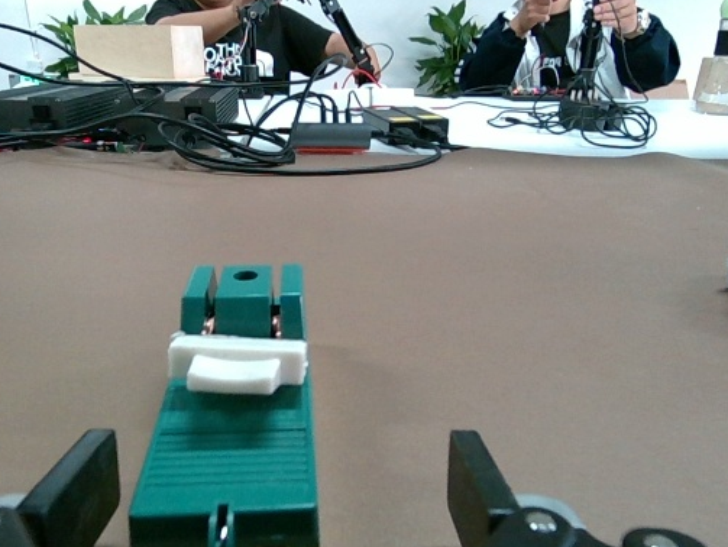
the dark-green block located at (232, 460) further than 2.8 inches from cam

yes

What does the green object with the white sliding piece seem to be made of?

Mostly plastic, with some metal parts

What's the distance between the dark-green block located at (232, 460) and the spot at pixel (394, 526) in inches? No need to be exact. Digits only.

2

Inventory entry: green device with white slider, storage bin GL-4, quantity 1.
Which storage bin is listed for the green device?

Bin GL-4

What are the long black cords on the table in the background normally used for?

They are normally used to carry power or data between electronic devices.

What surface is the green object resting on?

It is resting on a plain brown tabletop or covering.

